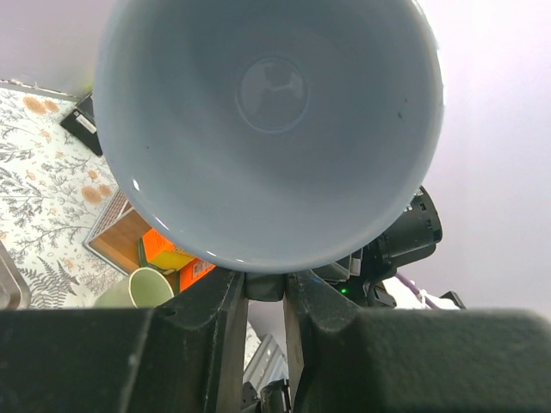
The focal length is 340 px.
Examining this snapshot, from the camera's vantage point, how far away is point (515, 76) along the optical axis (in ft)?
2.224

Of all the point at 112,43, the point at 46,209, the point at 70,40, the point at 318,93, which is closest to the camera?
the point at 112,43

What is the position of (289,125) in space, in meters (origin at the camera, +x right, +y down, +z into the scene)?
(0.009, -0.036, 0.145)

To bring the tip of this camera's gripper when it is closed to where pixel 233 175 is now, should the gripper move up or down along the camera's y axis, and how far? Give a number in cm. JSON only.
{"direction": "up", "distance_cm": 3.1}

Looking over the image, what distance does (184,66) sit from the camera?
11.6cm

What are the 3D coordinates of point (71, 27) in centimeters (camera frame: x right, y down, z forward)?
(-36.2, -33.4, 61.2)

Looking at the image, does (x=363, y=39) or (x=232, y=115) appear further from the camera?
(x=232, y=115)

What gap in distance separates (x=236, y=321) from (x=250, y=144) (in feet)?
0.263

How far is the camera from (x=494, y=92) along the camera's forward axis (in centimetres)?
69.1

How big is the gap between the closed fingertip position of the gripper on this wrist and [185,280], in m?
0.550

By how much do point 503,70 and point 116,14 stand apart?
82.5 centimetres

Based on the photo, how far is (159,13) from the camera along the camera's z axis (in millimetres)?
92

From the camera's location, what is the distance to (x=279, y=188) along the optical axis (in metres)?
0.127

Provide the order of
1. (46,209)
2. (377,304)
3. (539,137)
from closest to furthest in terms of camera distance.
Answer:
1. (377,304)
2. (46,209)
3. (539,137)

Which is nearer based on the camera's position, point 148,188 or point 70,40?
point 148,188

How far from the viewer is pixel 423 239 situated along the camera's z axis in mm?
278

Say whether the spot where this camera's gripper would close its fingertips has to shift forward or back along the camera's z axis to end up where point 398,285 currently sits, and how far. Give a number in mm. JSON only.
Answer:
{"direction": "forward", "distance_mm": 231}

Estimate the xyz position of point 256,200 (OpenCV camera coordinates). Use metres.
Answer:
(-0.005, -0.003, 0.123)

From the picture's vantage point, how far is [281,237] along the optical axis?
109 millimetres

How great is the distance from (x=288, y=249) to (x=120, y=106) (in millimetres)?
64

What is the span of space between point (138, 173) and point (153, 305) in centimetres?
50.2

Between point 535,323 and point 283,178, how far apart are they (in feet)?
0.331

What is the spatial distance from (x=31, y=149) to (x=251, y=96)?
59.2 centimetres

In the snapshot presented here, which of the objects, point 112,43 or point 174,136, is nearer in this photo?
point 112,43

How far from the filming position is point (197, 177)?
118mm

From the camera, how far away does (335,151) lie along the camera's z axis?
0.399 ft

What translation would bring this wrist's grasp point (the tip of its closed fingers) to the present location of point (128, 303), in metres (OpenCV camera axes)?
(-0.195, 0.113, 0.321)
